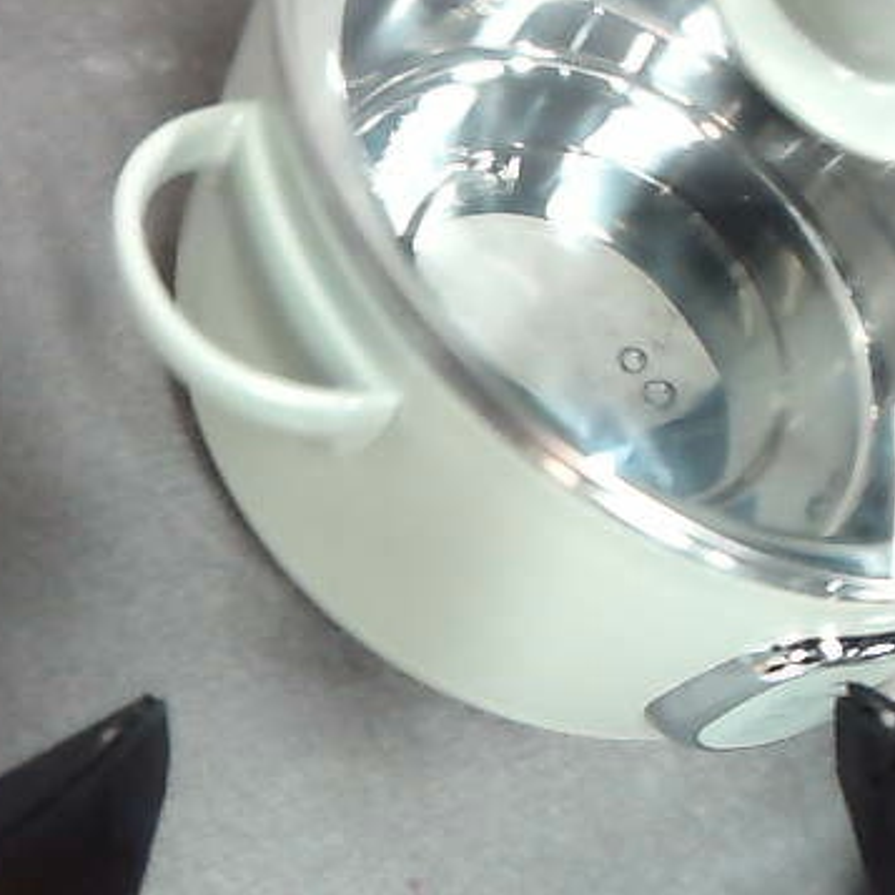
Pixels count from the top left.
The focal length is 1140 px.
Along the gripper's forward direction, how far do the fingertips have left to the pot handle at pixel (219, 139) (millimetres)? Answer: ~132 millimetres
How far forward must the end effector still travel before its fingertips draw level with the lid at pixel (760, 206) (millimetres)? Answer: ~281 millimetres
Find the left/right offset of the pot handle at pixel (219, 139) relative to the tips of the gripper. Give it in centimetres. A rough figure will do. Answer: left by 6 centimetres
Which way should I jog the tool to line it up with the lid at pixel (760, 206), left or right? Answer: right
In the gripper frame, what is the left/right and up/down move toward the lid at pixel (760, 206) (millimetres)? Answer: right by 87 millimetres, then up by 29 millimetres
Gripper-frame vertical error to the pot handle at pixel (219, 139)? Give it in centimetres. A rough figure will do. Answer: up by 6 centimetres
